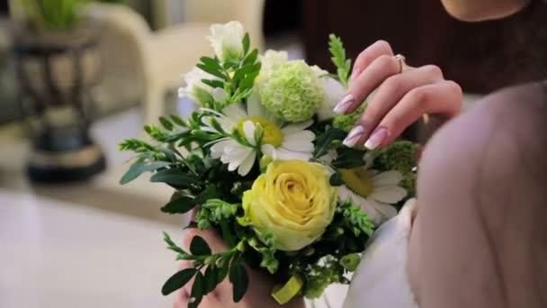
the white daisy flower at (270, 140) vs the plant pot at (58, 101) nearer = The white daisy flower
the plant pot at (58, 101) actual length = 10.4 inches
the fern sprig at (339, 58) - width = 0.5 inches
